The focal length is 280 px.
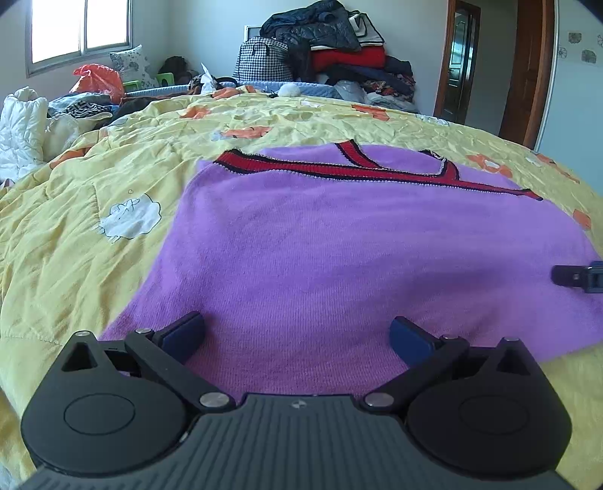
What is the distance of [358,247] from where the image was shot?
0.195m

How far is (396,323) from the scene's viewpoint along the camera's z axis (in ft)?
0.419

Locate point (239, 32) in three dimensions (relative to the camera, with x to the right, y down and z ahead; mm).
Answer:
(-549, -2049, 1976)

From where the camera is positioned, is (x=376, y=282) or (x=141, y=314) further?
(x=376, y=282)

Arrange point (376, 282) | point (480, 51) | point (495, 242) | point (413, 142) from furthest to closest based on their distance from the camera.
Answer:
point (480, 51) > point (413, 142) > point (495, 242) > point (376, 282)

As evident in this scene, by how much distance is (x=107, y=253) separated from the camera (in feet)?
0.599

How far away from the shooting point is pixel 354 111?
597mm

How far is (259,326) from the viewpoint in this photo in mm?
143

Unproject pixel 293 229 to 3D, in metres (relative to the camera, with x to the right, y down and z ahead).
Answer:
(-0.004, -0.017, 0.200)

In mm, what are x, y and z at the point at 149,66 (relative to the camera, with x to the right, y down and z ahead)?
(-1281, -1588, 1756)

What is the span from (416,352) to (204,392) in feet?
0.269

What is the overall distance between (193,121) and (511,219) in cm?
50.1

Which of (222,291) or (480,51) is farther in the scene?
(480,51)

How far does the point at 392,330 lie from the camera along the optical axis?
0.431 feet

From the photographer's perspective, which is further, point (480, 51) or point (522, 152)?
point (480, 51)

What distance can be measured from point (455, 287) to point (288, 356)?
0.121 m

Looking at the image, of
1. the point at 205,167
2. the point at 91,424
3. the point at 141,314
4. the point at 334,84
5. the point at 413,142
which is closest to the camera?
the point at 91,424

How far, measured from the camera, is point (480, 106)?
9.508 feet

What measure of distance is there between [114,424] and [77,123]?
0.679 metres

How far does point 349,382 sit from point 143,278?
5.69 inches

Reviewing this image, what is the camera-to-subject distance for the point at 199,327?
0.130 metres

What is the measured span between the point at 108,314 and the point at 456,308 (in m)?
0.217

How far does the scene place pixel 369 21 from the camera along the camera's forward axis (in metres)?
1.580
